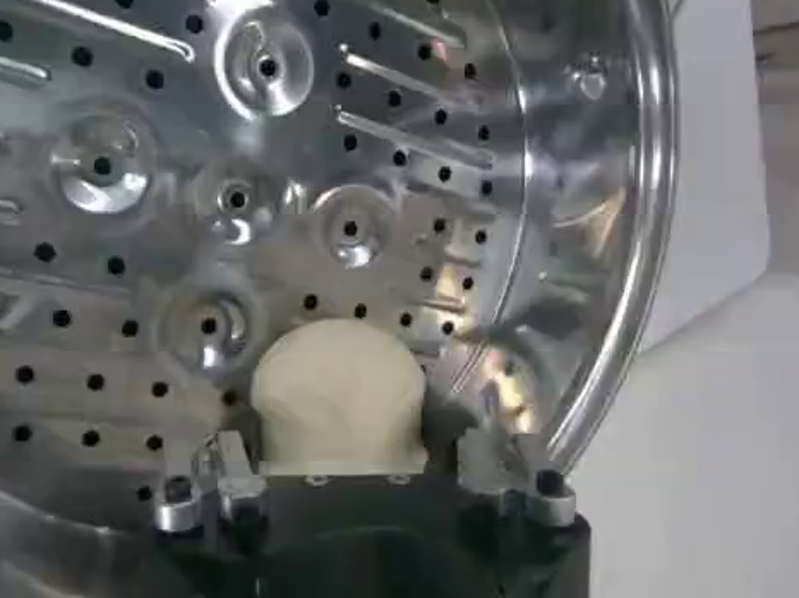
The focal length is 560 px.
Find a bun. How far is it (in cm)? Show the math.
Location: (336, 393)
Endpoints: (251, 397), (422, 397)
Size in the image = 422 - 251 = 171 px
Physical size ≈ 6.2 cm
Distance from the camera = focal length × physical size / size in the image = 560 × 6.2 / 171 = 20.3 cm
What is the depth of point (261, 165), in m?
0.220
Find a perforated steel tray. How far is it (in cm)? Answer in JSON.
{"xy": [91, 191], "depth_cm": 19.9}
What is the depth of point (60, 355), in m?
0.207
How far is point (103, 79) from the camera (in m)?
0.193
